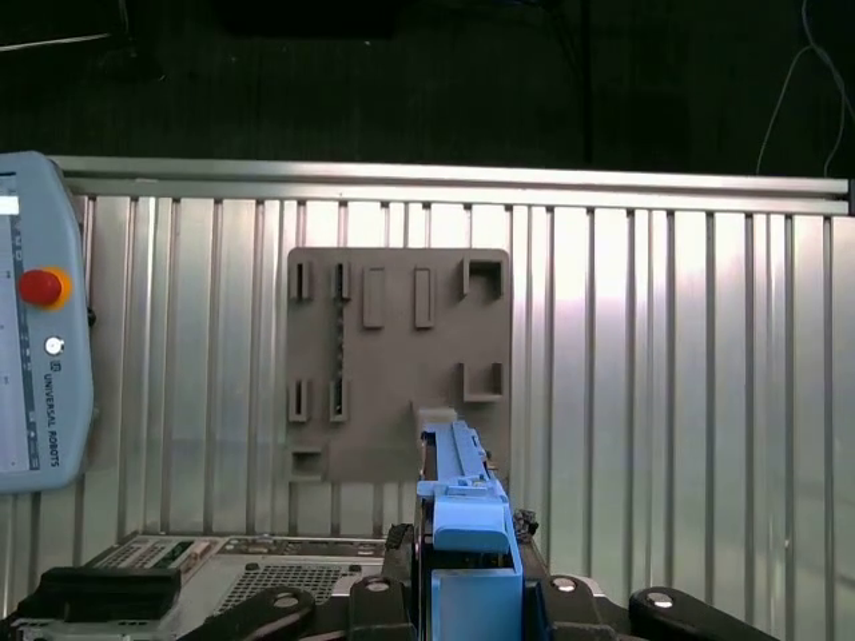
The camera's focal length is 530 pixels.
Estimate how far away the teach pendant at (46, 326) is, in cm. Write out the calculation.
Physical size ≈ 28.7 cm
Edge pixels: (46, 158), (46, 489)
Apparent size = 489 − 158 = 331 px
Distance = focal length × physical size ÷ apparent size = 530 × 28.7 ÷ 331 = 46.0 cm
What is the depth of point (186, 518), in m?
0.487
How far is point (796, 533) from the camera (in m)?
0.508
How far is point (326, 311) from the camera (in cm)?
48.9
